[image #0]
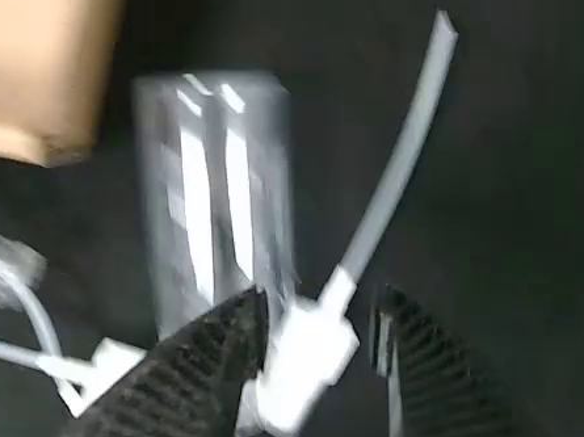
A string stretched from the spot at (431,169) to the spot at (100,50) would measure 11.7 cm.
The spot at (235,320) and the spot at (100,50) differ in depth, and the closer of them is the spot at (235,320).
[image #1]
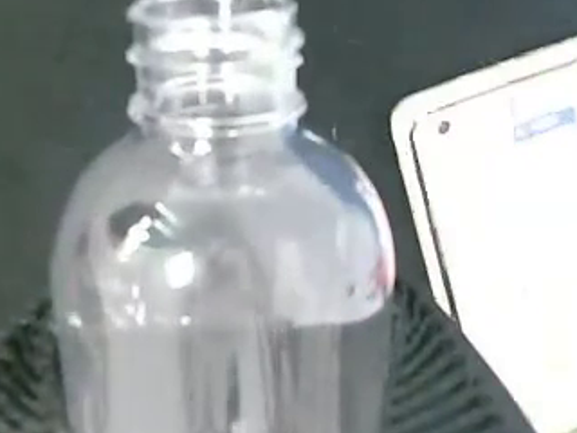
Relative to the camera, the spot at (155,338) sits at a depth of 10.6 cm.
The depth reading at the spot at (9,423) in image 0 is 21.2 cm.
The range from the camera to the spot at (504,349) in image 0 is 22.6 cm.
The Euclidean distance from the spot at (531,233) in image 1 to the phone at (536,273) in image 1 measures 1.3 cm.
